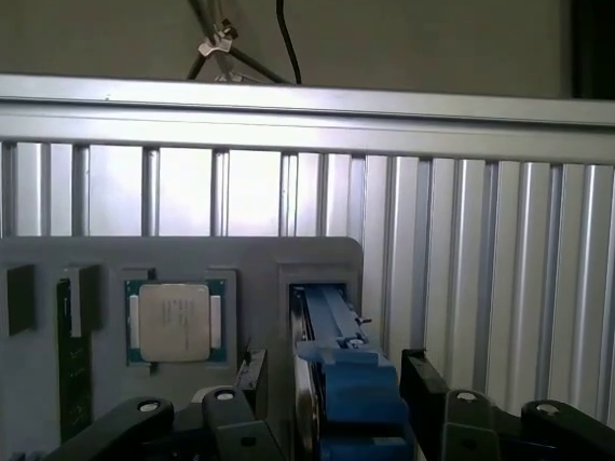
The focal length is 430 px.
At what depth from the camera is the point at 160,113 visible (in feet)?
0.822

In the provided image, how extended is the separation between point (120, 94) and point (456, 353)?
0.256 metres

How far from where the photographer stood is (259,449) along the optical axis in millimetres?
85

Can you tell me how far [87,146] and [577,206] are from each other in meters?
0.305

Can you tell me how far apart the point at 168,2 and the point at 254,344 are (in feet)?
3.537

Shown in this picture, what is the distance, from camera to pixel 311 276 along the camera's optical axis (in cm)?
23.3

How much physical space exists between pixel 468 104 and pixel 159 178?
0.195 m

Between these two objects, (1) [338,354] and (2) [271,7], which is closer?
(1) [338,354]

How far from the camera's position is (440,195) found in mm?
265

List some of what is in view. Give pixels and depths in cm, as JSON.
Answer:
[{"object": "square processor", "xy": [175, 322], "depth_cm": 23.0}, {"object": "green memory module", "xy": [73, 370], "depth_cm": 22.3}]

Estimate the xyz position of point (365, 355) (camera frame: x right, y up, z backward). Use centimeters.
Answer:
(1.7, -3.7, -12.6)

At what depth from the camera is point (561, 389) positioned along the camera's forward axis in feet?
0.883

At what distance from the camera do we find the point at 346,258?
0.826 ft

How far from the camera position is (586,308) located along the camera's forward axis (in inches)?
10.70

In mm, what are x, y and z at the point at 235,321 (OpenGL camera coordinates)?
(-40, -50, -237)

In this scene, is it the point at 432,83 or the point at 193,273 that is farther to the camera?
the point at 432,83

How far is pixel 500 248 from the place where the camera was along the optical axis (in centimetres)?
26.8

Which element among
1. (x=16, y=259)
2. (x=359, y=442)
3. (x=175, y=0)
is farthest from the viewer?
(x=175, y=0)
